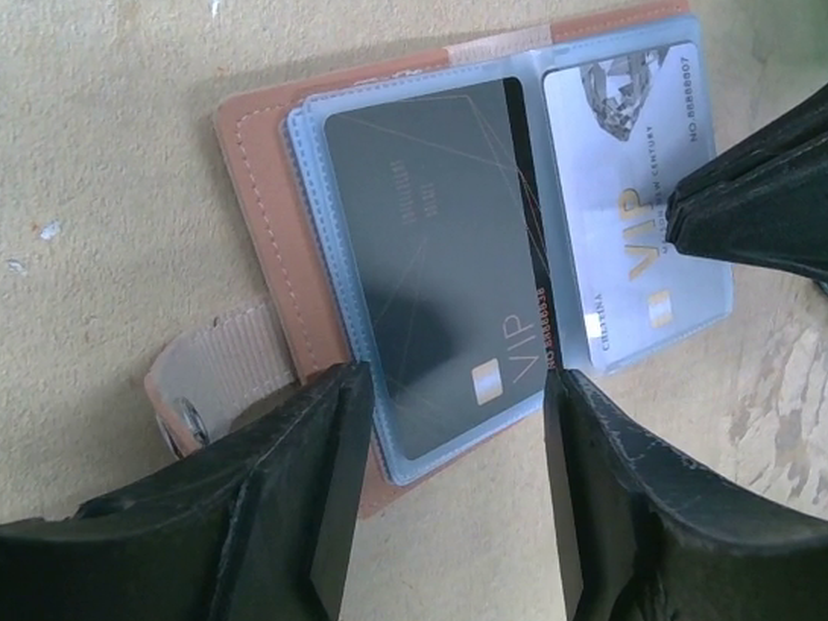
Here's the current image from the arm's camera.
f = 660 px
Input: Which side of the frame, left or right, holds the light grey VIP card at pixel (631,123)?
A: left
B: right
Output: B
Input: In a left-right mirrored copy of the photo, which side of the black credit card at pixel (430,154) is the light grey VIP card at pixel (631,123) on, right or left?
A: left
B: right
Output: A
